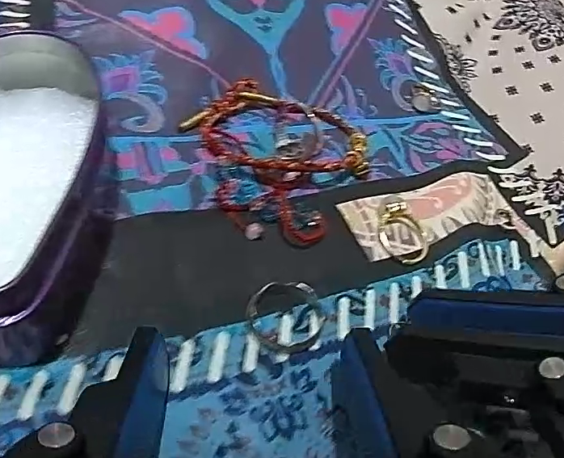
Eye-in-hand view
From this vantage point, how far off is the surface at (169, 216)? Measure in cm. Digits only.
15.1
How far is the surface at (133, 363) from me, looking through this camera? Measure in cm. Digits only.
10.0
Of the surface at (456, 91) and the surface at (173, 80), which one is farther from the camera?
surface at (456, 91)
